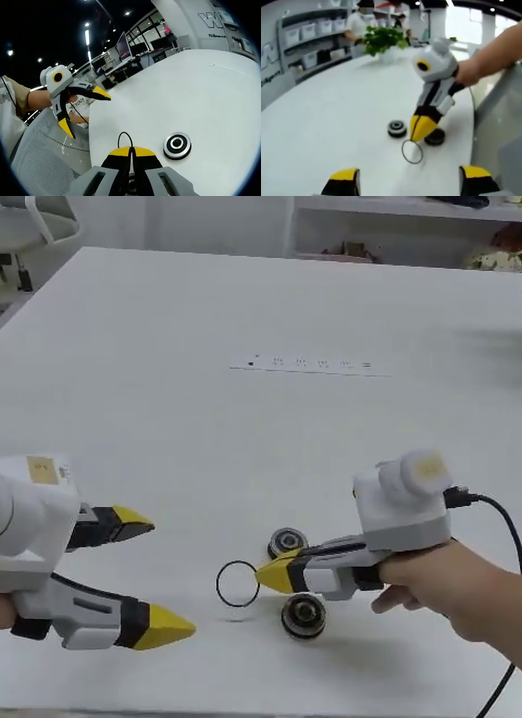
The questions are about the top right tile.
Query: Quick one: depth of the spot at pixel (372, 94) (mm)?
Result: The spot at pixel (372, 94) appears at a camera distance of 455 millimetres.
Query: What is the distance between the camera and the spot at pixel (441, 125) (mm)?
Result: The camera depth at the spot at pixel (441, 125) is 269 millimetres.
Query: So how far is the spot at pixel (388, 129) from the spot at pixel (454, 139) (mm)?
Result: The spot at pixel (388, 129) and the spot at pixel (454, 139) are 146 millimetres apart.
